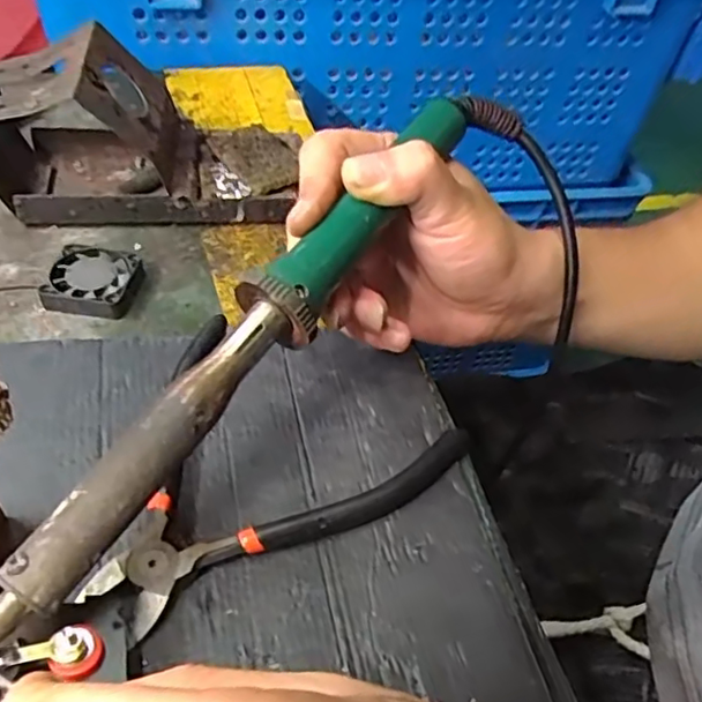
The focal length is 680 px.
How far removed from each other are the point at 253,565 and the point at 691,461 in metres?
0.308

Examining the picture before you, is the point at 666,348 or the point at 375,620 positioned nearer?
the point at 375,620

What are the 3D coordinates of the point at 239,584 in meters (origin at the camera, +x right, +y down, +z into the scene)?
(-0.041, 0.087, 0.246)

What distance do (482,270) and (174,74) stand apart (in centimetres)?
33.4

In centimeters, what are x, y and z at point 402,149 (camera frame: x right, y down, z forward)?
(1.9, -7.5, 26.3)

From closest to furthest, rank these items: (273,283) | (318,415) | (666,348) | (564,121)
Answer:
(273,283) < (318,415) < (666,348) < (564,121)

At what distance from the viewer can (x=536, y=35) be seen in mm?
592

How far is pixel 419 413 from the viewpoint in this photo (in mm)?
310

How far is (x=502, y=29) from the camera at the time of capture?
1.910 feet

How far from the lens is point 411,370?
33.0cm

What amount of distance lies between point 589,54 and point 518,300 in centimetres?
40.5

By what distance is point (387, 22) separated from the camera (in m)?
0.559

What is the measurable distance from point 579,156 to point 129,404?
21.63 inches

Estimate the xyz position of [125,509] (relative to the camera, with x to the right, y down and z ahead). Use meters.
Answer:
(-0.069, 0.049, 0.206)

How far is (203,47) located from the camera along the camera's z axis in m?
0.543

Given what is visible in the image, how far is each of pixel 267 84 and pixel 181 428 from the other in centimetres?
37.6

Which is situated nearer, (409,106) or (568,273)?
(568,273)

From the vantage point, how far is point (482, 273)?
0.288 meters

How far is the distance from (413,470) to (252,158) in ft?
0.749

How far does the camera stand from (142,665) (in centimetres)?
22.3

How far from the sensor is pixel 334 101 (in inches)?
23.56

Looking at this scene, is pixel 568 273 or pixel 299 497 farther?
pixel 568 273

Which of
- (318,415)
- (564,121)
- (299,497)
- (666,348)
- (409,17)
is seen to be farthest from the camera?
(564,121)
